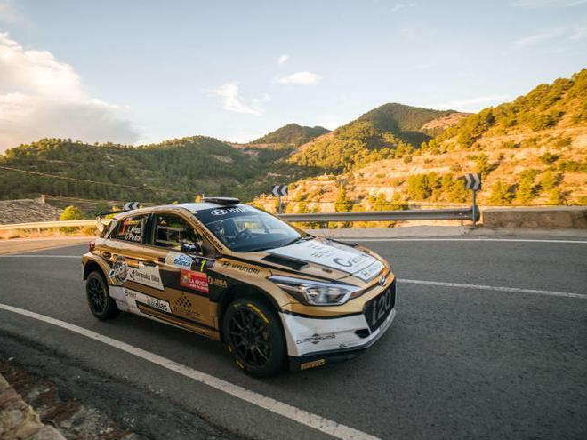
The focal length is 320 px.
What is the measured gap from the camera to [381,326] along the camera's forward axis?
3.09 meters

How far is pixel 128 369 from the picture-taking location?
3.15 metres

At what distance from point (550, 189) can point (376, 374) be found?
173 feet

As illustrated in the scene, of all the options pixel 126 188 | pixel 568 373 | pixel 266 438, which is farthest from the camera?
pixel 126 188

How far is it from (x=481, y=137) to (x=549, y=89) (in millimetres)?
14893

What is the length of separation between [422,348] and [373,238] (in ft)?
18.8

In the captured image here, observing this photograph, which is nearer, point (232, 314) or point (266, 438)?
point (266, 438)

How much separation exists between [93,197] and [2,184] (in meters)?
16.7

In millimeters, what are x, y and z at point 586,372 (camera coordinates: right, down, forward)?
(2337, 1222, 2740)

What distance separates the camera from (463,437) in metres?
2.12

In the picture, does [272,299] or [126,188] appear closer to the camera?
[272,299]

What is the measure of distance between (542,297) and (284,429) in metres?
3.81

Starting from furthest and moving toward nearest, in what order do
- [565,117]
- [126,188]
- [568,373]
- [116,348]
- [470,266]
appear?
[126,188], [565,117], [470,266], [116,348], [568,373]

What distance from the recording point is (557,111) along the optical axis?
192 feet

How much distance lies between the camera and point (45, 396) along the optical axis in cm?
273

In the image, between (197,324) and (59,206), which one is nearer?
(197,324)

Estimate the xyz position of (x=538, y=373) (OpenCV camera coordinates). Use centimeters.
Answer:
(198, 126, 275)

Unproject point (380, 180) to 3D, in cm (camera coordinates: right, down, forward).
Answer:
(2056, -940, 7895)

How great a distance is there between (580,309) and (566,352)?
1.15 meters

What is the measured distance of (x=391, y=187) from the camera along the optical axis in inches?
2876

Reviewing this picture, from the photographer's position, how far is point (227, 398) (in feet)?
8.68

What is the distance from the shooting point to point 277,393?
2.71 m

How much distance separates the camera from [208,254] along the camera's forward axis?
11.0ft
